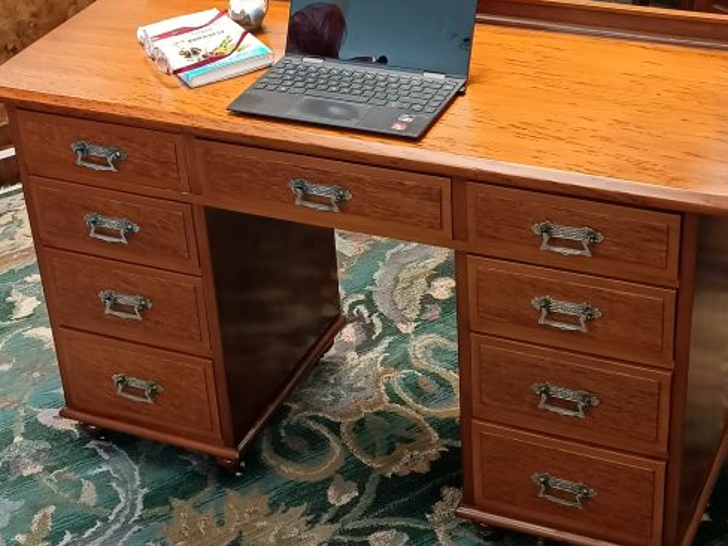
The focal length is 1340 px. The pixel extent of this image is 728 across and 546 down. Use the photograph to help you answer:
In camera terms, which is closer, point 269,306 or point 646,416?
point 646,416

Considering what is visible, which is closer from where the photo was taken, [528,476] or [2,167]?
[528,476]

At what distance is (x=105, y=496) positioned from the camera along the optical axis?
2557 millimetres

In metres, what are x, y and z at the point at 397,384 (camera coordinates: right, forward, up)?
(0.07, 2.80, -0.23)

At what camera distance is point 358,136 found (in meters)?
2.07

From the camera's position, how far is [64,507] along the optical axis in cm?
254

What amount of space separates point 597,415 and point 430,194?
444mm

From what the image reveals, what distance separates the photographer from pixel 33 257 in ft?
11.0

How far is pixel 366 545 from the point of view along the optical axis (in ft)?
7.85

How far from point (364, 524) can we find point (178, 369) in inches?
17.5

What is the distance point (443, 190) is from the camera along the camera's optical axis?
6.64ft

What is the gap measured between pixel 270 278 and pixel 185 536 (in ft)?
1.67

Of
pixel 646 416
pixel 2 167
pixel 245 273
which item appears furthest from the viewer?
pixel 2 167

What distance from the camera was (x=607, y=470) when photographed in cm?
217

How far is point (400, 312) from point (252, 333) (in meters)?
0.56

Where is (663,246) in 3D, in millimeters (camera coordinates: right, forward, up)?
(426, 1910, 37)

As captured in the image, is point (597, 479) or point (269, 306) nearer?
point (597, 479)

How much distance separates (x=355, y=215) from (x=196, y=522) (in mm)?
711

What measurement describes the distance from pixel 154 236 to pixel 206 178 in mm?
187

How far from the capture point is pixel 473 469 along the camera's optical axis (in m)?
2.30

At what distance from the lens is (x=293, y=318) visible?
2.72 meters

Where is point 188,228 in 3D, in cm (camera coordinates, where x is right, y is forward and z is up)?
(-30, 231, 8)

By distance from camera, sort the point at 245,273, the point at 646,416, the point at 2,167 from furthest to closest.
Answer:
the point at 2,167
the point at 245,273
the point at 646,416
